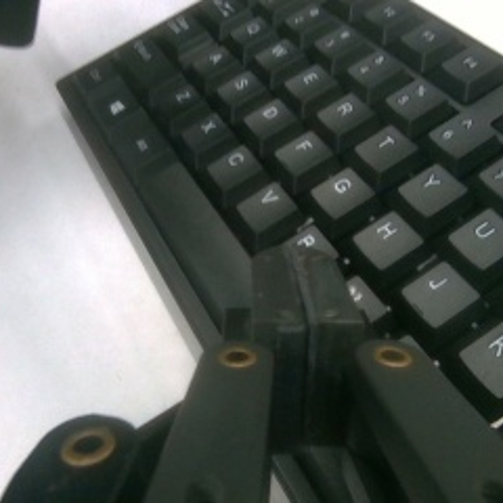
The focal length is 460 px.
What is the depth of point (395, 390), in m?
0.061
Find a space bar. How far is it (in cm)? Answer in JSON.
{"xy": [204, 246], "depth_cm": 13.0}
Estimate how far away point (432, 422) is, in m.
0.055
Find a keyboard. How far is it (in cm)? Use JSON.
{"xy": [321, 126], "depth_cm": 14.3}
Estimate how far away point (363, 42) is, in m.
0.156
